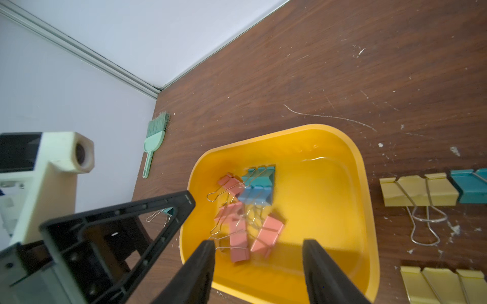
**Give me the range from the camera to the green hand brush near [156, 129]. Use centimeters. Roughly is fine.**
approximately 59 cm

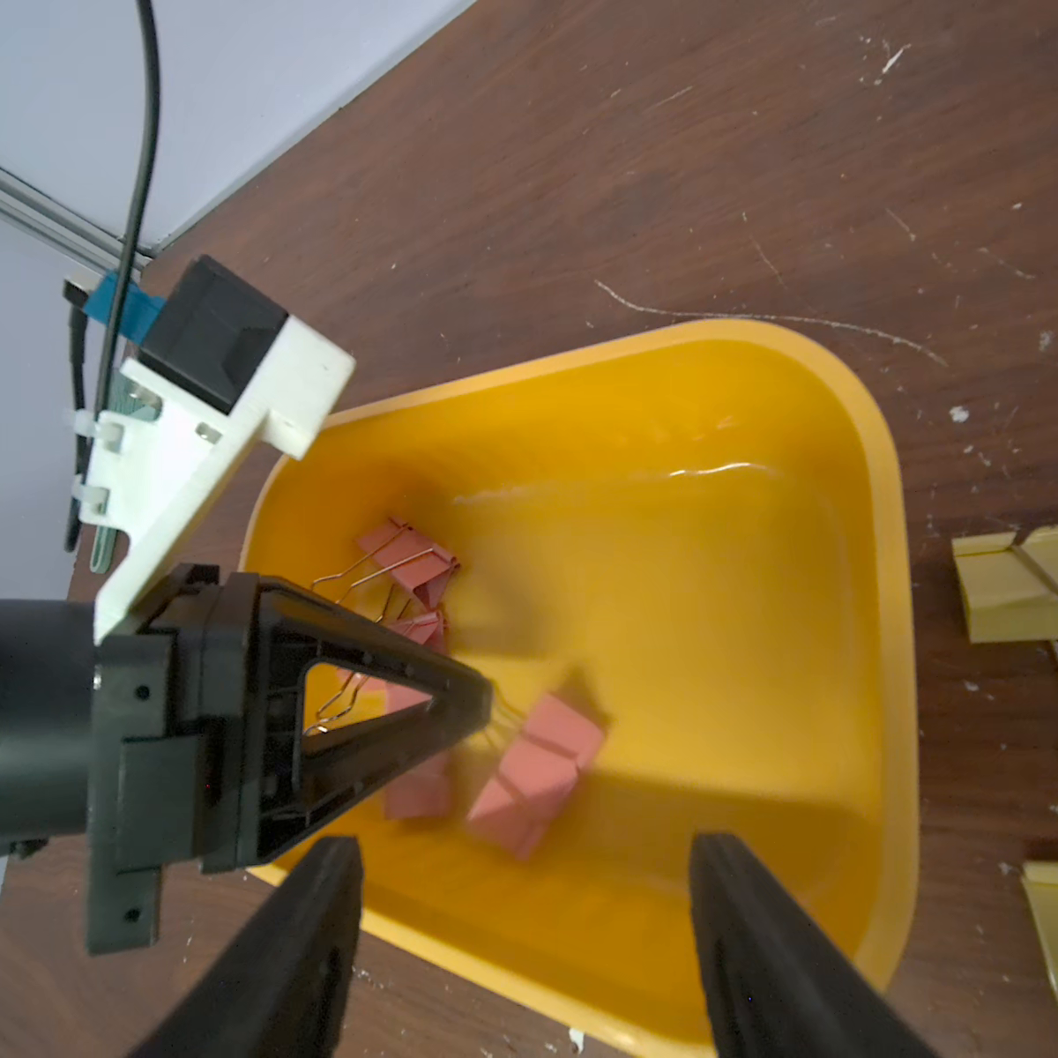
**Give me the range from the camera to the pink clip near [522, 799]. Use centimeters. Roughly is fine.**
approximately 22 cm

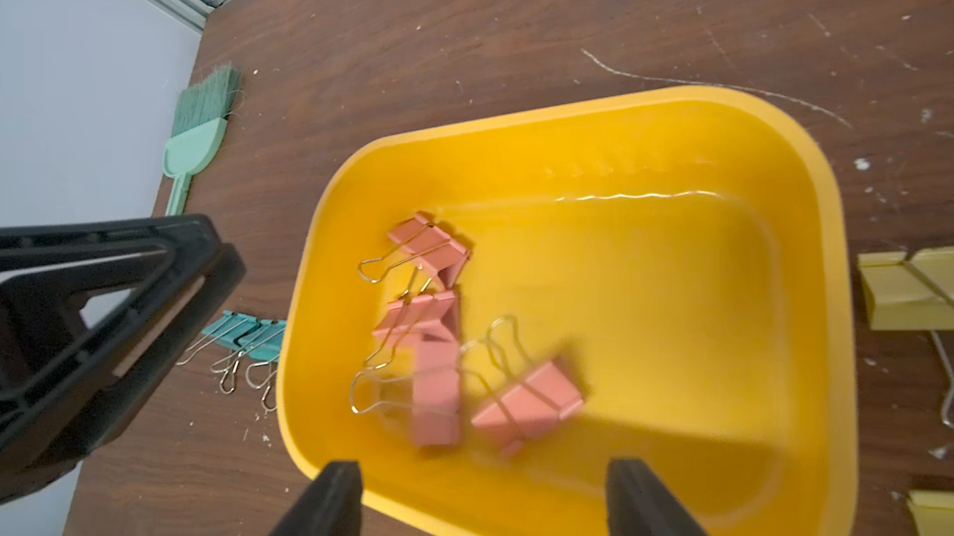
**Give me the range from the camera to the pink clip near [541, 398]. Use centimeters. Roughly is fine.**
approximately 22 cm

